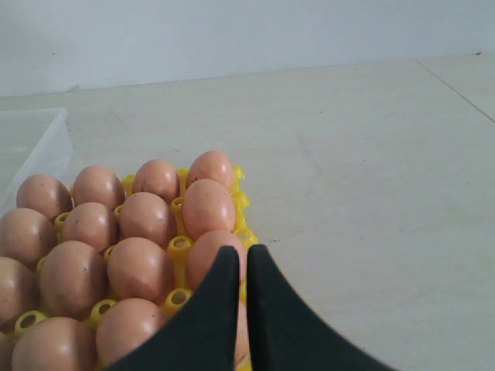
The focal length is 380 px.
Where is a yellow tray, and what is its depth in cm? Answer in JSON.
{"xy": [179, 246], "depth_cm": 29.4}
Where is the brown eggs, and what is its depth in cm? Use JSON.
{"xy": [143, 267], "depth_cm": 25.5}
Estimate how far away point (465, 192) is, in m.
0.395
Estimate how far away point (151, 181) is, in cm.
32.7
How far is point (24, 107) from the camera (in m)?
0.613
